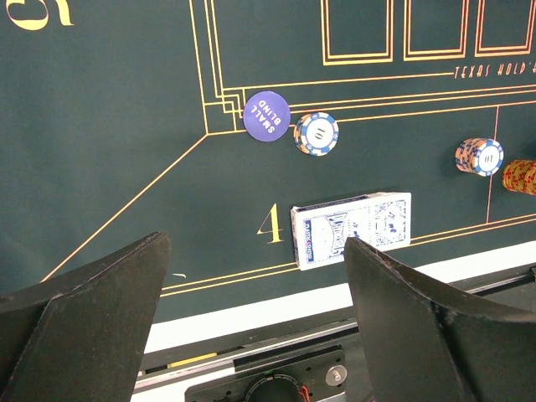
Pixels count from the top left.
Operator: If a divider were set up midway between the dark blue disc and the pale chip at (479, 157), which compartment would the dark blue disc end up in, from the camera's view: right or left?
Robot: Left
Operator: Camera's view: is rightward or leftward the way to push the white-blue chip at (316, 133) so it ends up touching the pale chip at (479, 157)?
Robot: Rightward
